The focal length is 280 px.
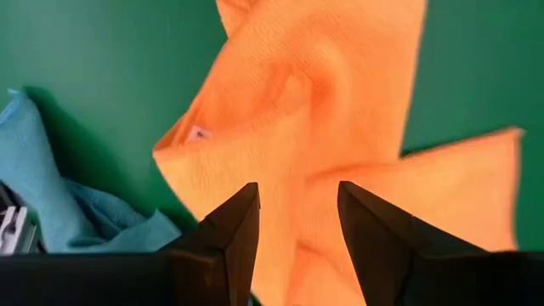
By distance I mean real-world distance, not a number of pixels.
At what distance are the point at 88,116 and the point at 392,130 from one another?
0.204 m

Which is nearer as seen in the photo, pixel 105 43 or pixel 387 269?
pixel 387 269

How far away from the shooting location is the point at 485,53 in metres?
0.148

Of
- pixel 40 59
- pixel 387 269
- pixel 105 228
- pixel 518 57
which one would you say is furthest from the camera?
pixel 105 228

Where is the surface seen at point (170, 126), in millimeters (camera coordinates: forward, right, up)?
(186, -68, 19)

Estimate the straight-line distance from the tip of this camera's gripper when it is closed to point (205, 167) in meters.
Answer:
0.074

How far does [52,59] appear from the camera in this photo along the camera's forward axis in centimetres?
17.5

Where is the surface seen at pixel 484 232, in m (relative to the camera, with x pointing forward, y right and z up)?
(0.195, 0.153, -0.057)

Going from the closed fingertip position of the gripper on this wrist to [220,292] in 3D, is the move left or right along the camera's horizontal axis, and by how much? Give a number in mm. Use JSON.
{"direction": "left", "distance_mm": 20}

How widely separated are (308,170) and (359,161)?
0.109ft

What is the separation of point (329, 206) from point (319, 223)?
0.052ft

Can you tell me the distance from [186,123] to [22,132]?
102 millimetres

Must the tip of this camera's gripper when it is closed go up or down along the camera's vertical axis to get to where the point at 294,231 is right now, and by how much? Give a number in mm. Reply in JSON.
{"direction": "down", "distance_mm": 38}

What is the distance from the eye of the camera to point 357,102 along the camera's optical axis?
0.165 m

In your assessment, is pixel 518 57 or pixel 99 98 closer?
pixel 518 57

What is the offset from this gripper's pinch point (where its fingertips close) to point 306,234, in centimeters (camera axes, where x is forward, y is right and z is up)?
(9.6, 1.6, -4.2)

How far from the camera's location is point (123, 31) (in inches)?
6.40

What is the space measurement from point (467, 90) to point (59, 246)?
0.273 m

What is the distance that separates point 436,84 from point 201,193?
0.153m

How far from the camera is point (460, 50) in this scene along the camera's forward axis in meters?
0.148

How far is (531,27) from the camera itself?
14.0 centimetres

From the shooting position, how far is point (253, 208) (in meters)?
0.086

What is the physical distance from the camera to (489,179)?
0.582ft

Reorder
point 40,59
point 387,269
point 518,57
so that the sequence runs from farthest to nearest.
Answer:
1. point 40,59
2. point 518,57
3. point 387,269

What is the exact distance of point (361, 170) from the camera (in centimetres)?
18.3

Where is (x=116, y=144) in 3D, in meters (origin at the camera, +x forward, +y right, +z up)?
(0.197, -0.111, 0.007)
